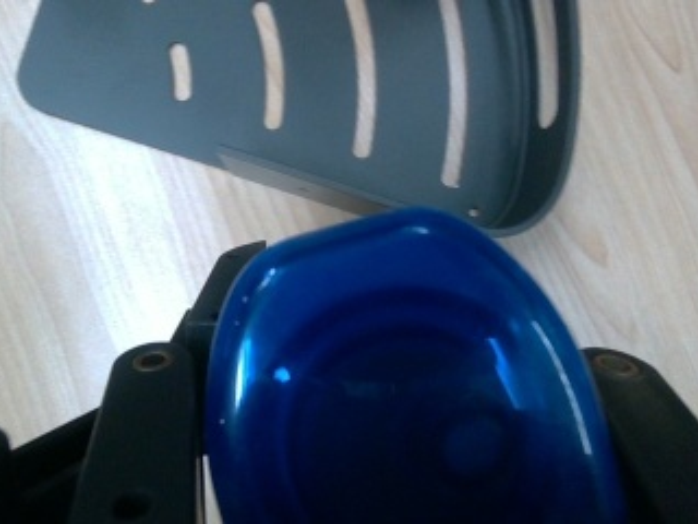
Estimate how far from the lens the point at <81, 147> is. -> 0.197 m
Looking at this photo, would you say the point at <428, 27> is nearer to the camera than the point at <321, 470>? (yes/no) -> No
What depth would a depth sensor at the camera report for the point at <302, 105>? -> 0.206 m
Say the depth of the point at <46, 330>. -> 0.195 m
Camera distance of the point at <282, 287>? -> 0.069 m
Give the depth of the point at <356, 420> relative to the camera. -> 0.066 m
